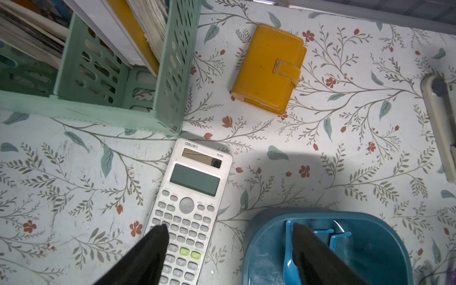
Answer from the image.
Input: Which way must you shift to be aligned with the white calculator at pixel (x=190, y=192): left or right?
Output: left
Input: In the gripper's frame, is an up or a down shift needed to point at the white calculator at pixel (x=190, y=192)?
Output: down
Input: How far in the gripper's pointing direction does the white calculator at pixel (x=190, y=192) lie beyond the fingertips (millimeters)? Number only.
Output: 88
